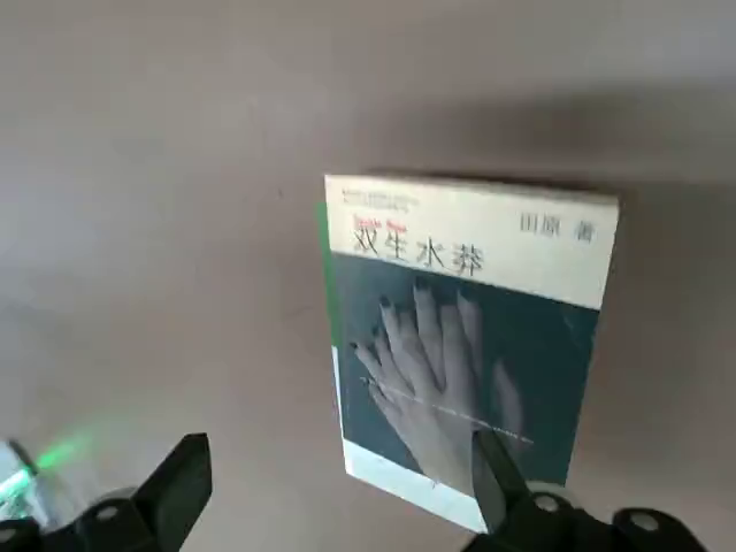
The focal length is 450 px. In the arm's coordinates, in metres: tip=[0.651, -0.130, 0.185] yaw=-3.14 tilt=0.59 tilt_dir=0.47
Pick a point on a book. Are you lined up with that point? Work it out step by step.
Book: pixel (470, 344)
Going straight down, the gripper lands at: (467, 305)
Gap right in the image ≈ 0.004 m
Gap up in the image ≈ -0.025 m
Image right, in the arm's axes = (cos(yaw), sin(yaw)) = (cos(-3.14), sin(-3.14)) = (-1.000, -0.002)
Image up, in the arm's axes = (-sin(yaw), cos(yaw)) = (0.002, -1.000)
Move = gap right × image right + gap up × image up = 0.004 × (-1.000, -0.002) + (-0.025) × (0.002, -1.000) = (-0.004, 0.025) m
New position = tip + move = (0.651, -0.130) + (-0.004, 0.025) = (0.647, -0.105) m
Length of the move = √((-0.004)² + 0.025²) = 0.025 m
Lined up (within 0.02 m)? 0.025 ≥ 0.02, so no
